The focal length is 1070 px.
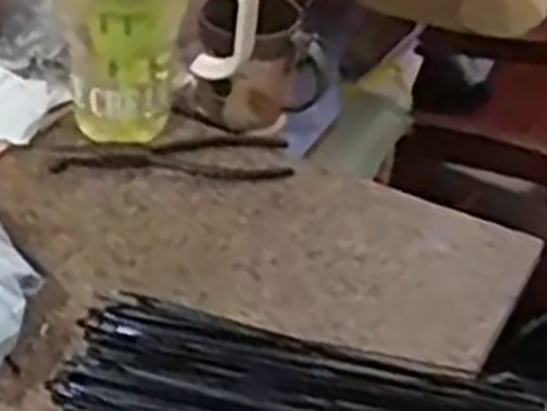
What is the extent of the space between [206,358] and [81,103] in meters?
0.27

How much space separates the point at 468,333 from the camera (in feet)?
2.24

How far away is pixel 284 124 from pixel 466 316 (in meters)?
0.30

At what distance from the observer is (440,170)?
171.9 cm

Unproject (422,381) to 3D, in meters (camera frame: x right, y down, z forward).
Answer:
(0.086, 0.102, 0.628)

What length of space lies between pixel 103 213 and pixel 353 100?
50.7 centimetres

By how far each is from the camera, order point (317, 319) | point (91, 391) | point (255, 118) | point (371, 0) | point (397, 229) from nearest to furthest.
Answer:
point (91, 391), point (317, 319), point (397, 229), point (255, 118), point (371, 0)

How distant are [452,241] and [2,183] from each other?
0.32 meters

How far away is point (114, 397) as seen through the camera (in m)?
0.59

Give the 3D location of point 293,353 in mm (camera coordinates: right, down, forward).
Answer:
(11, 86, 626)

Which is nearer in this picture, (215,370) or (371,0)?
(215,370)

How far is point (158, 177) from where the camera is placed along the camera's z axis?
30.60 inches

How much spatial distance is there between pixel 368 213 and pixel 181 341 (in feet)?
0.67

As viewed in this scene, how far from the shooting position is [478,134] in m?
1.66

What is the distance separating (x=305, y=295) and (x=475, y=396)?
130 millimetres

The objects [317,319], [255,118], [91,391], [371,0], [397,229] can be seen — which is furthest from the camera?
[371,0]

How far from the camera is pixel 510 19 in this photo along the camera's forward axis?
1.10 metres

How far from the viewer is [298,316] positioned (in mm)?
675

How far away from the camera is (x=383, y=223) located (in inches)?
29.96

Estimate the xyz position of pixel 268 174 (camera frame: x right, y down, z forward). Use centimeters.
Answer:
(-0.4, -2.3, 79.8)

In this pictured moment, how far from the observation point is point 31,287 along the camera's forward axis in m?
0.64

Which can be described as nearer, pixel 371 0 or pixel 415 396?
pixel 415 396
